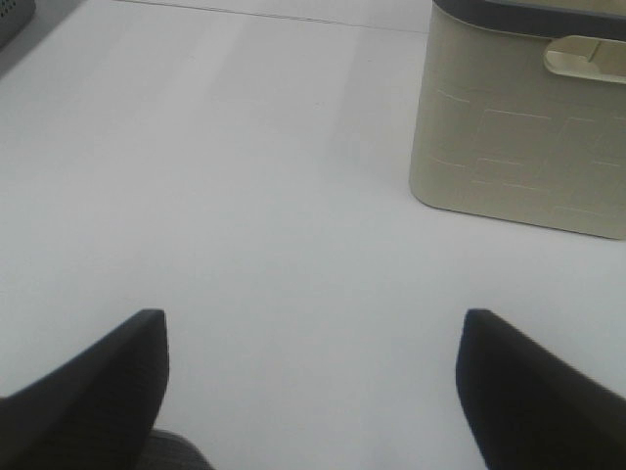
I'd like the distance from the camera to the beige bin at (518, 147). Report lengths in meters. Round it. 0.39m
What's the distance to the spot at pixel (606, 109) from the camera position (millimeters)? 347mm
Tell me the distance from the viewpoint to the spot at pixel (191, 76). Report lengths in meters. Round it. 0.61m
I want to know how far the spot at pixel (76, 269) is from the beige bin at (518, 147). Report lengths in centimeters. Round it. 38cm
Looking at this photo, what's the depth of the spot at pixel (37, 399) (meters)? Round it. 0.08m
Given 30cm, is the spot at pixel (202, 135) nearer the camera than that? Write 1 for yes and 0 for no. 0
